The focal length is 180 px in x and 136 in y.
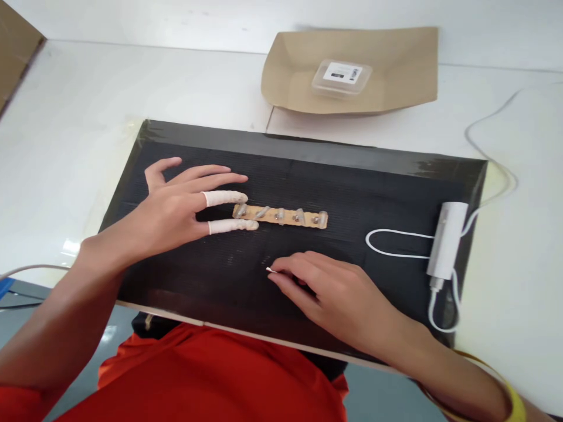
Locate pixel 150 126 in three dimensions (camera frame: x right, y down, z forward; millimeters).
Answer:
(-188, -161, 230)

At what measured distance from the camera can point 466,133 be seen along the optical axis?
10.50 inches

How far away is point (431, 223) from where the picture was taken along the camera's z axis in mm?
253

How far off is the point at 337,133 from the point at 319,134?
0.02 meters

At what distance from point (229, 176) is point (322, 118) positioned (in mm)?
168

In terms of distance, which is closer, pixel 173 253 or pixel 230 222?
pixel 230 222

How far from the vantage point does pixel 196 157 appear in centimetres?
23.2

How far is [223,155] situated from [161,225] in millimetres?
155

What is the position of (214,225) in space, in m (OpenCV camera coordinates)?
(-0.070, 0.021, 0.182)

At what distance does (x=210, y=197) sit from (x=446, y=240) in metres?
0.26

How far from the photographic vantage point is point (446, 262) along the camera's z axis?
0.23 m

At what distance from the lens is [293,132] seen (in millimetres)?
250

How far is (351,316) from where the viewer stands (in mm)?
159

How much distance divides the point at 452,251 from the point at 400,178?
117 mm

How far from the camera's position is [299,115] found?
0.25 meters

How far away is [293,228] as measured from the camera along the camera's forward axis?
0.765ft

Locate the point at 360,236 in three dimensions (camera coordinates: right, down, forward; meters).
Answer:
(0.091, 0.040, 0.241)

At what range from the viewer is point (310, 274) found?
0.17 m

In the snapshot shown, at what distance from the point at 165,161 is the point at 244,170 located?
0.10 meters
